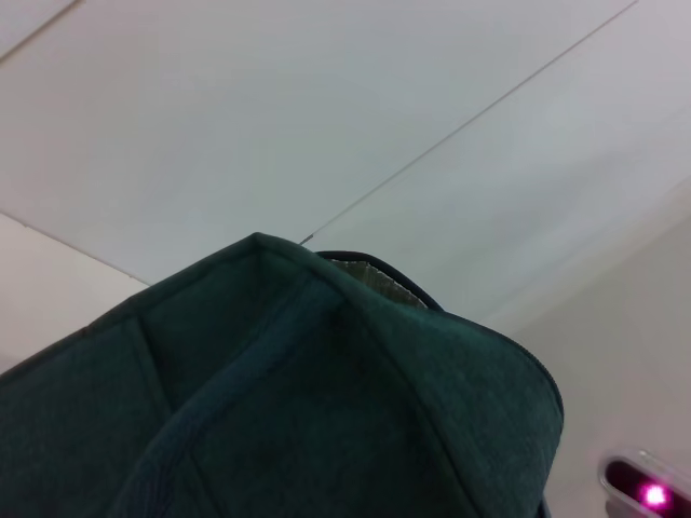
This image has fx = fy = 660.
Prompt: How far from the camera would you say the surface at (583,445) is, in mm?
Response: 1529 mm

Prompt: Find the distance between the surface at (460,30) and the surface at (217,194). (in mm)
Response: 248 mm

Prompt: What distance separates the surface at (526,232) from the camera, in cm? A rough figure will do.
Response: 105 cm

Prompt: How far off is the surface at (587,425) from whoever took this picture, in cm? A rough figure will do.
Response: 153 cm

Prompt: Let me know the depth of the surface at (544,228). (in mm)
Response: 1078 mm

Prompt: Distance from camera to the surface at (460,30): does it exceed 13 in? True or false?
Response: true

